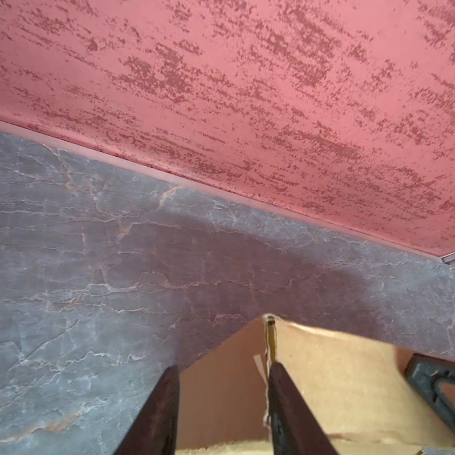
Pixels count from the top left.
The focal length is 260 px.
Question: What forward advance puts the fingertips level with the cardboard near (x=346, y=370)? (Unit: centimeters) Leave out the unit.
Answer: 3.2

Question: Right or left: which way to slide the gripper toward the cardboard near (x=346, y=370)?
Answer: right

